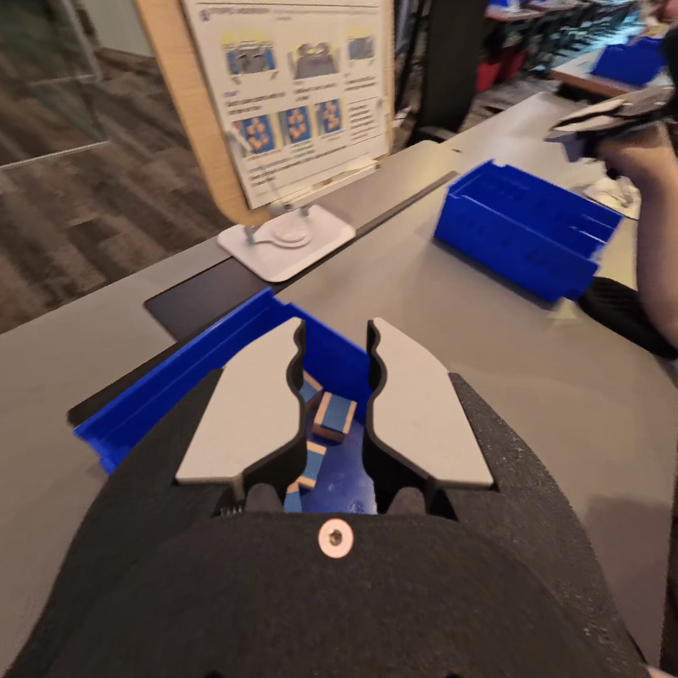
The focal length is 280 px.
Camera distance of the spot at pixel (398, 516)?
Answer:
Estimated at 2.1 in.
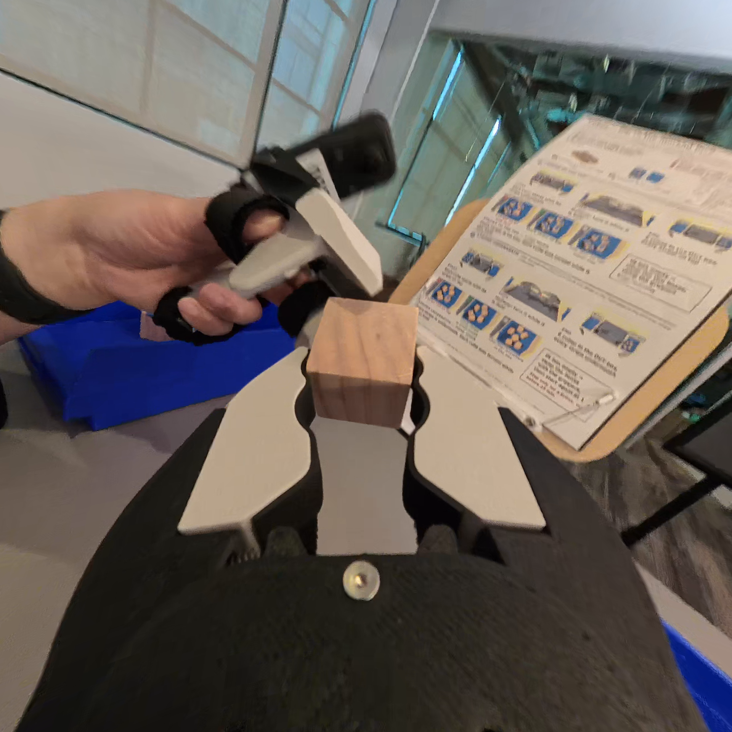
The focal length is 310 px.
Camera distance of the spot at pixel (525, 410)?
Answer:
Estimated at 14.5 in.
